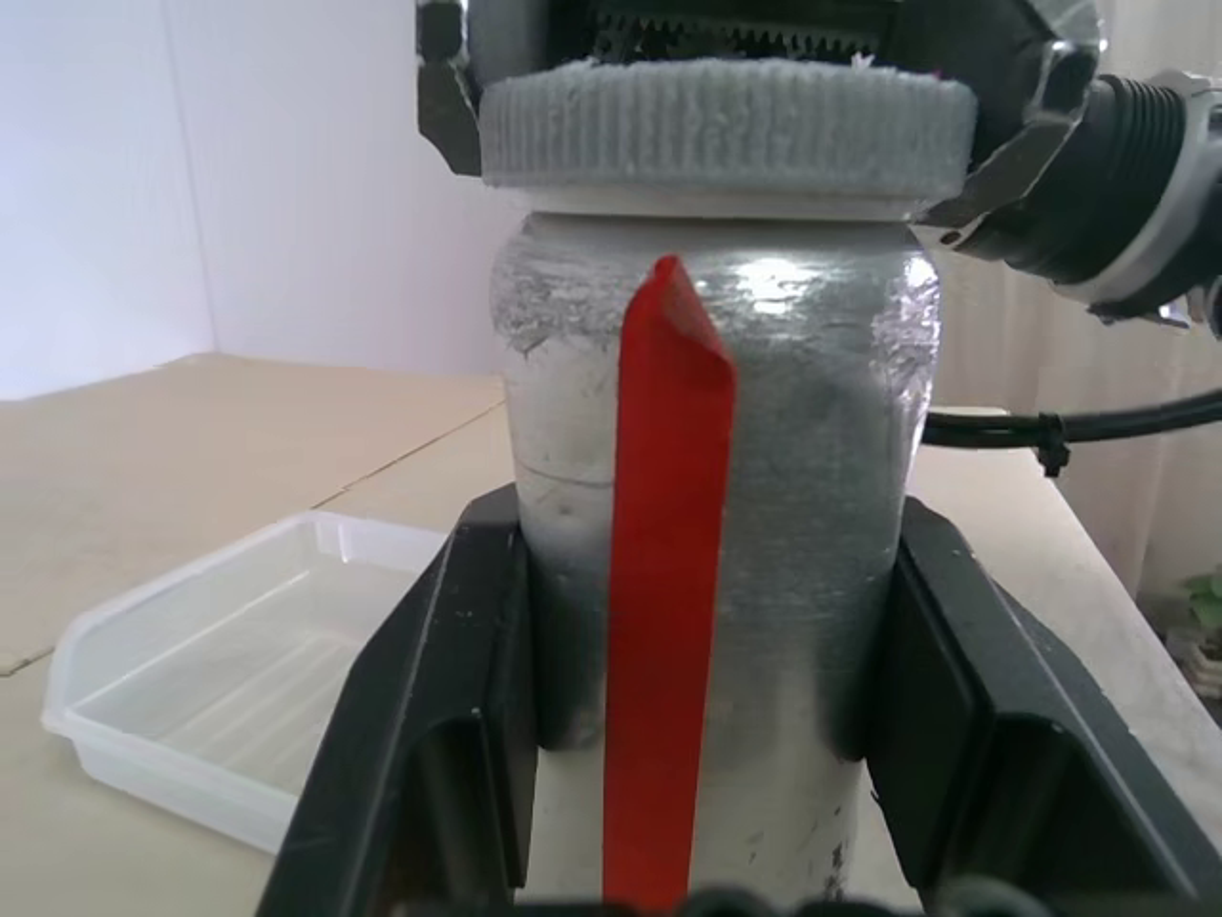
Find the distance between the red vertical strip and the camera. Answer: 59 mm
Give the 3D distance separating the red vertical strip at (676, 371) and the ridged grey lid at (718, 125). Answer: 19 mm
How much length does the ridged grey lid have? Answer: 41 mm
